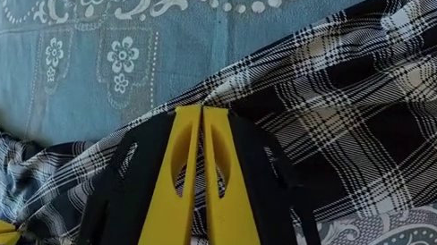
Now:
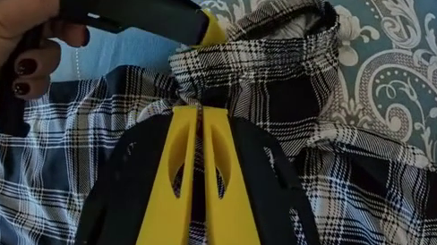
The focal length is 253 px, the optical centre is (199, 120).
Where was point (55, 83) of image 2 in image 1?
hidden
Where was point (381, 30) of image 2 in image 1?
out of view
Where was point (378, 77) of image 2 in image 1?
out of view
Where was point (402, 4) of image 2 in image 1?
out of view
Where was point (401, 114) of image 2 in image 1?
out of view
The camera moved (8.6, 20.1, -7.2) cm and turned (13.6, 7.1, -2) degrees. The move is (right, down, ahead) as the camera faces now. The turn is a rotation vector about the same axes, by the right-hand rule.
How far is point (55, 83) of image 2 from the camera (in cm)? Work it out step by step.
Match in image 1: hidden, so can't triangulate
Estimated depth ≈ 27.7 cm
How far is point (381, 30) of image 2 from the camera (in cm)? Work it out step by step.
Match in image 1: out of view, so can't triangulate
Estimated depth ≈ 20.9 cm
